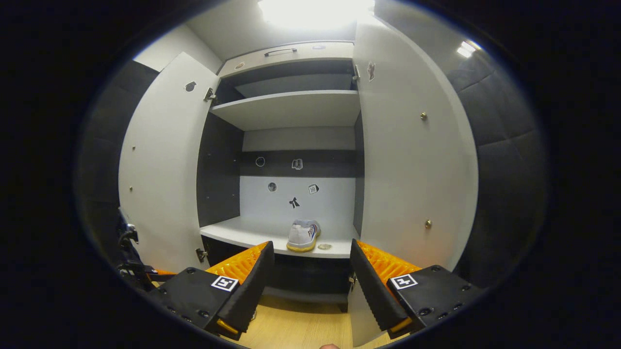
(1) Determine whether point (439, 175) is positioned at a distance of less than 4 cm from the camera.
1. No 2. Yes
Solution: 1
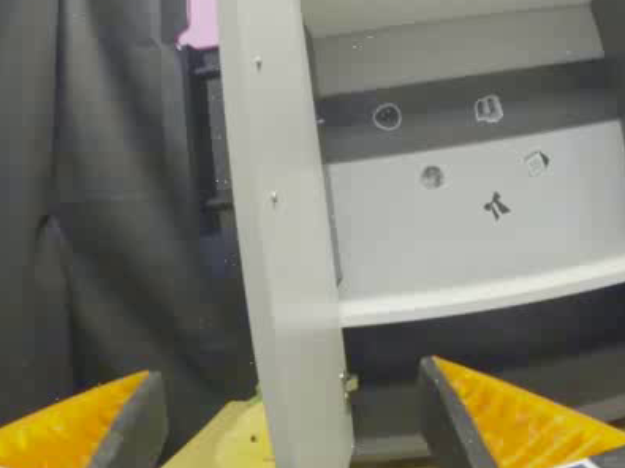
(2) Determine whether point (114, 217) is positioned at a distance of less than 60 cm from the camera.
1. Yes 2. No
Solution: 2
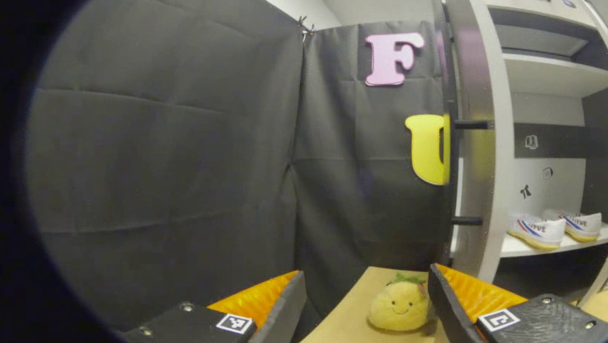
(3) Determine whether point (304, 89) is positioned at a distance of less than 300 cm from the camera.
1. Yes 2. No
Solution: 1
